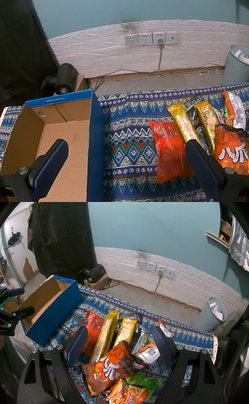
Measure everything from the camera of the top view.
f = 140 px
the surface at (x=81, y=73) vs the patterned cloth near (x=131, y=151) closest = The patterned cloth near (x=131, y=151)
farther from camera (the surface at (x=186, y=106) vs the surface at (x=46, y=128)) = The surface at (x=46, y=128)
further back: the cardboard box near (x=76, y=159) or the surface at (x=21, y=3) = The surface at (x=21, y=3)
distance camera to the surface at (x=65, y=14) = 68 centimeters
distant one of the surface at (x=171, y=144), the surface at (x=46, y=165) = The surface at (x=171, y=144)
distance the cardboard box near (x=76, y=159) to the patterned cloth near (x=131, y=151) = 15 centimeters
